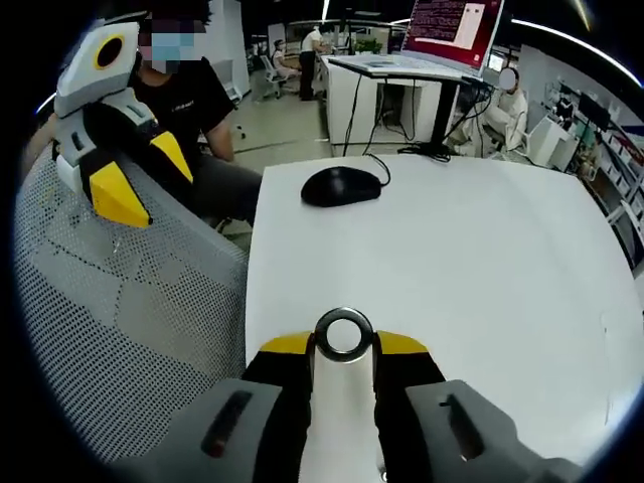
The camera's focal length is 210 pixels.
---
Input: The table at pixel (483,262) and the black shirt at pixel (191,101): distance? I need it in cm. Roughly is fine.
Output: 86
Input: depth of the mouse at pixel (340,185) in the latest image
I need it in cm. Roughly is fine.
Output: 28
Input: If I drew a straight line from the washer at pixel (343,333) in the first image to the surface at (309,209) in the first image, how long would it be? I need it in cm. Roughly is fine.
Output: 17
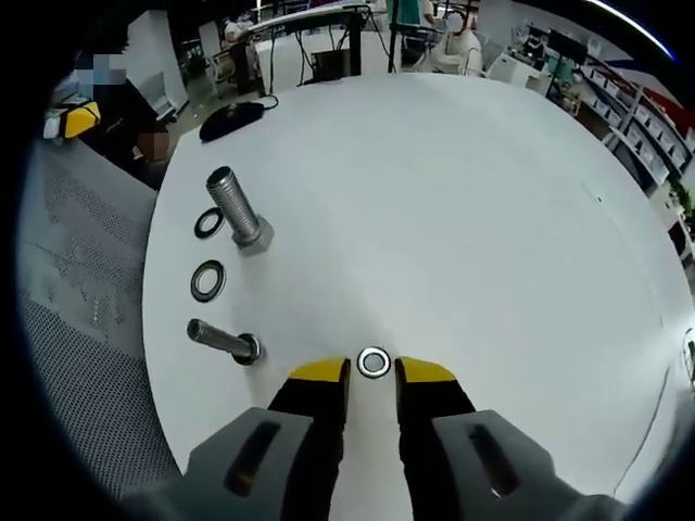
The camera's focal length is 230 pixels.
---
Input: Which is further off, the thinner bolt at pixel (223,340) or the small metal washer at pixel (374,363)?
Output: small metal washer
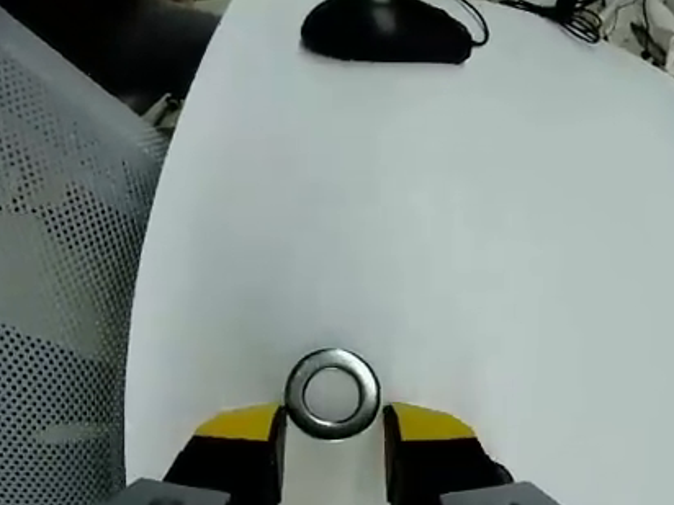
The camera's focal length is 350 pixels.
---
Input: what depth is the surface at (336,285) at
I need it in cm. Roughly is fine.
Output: 14
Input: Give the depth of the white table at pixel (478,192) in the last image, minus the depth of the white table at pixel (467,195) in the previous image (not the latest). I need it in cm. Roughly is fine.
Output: -3
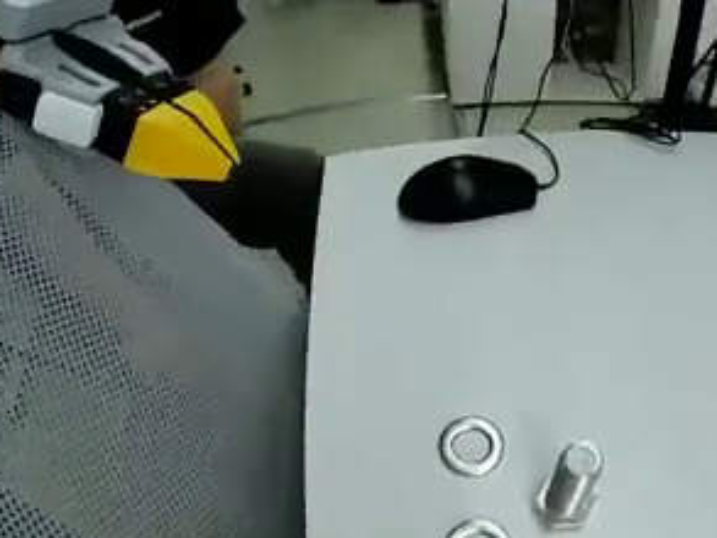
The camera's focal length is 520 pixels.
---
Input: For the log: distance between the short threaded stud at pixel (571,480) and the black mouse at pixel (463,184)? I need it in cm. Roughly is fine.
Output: 26
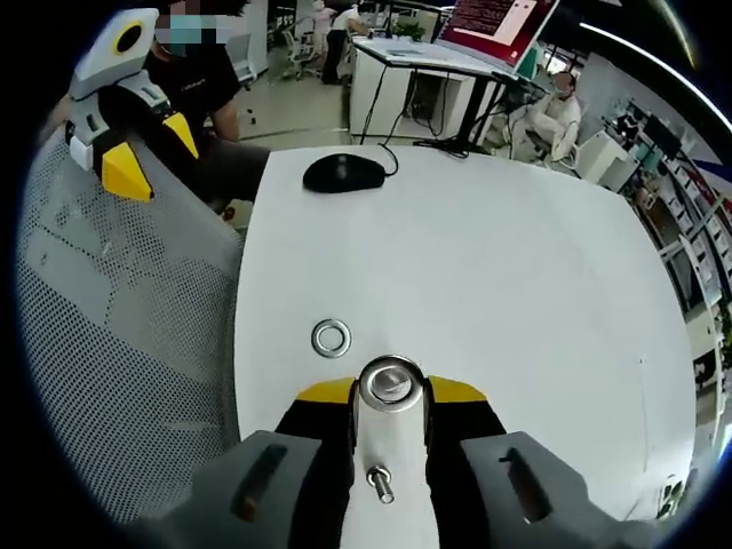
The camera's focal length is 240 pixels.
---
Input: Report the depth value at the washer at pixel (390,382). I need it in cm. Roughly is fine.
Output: 13
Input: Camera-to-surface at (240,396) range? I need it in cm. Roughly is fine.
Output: 17
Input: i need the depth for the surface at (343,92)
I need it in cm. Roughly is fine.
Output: 244
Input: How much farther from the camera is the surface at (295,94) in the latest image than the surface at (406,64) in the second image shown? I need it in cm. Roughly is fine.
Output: 43
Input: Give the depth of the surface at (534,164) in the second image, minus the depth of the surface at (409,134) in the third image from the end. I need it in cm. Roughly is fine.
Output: 6
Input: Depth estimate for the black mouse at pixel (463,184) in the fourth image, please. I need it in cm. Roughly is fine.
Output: 40
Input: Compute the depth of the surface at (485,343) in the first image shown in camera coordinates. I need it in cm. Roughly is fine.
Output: 17
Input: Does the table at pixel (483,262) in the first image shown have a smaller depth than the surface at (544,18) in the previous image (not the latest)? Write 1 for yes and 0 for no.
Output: 1
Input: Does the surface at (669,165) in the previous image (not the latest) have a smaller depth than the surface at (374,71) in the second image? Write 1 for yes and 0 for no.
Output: 1
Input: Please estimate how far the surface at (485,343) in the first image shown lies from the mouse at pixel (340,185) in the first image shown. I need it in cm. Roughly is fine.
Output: 27
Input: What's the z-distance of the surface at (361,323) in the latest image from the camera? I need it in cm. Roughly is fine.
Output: 22
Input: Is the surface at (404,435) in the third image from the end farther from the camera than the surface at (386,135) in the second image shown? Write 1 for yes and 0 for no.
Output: 0
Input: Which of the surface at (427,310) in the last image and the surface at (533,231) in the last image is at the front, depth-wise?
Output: surface at (427,310) in the last image
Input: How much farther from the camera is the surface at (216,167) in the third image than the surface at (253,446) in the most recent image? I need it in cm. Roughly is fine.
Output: 12
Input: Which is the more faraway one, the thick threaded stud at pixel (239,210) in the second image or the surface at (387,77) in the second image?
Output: surface at (387,77) in the second image
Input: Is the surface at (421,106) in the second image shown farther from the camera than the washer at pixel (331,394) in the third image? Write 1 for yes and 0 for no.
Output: 1
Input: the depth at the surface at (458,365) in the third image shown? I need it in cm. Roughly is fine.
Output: 13
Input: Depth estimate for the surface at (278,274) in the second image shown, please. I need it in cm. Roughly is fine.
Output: 15
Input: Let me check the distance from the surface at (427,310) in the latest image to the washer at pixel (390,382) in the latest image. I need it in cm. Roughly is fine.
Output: 12
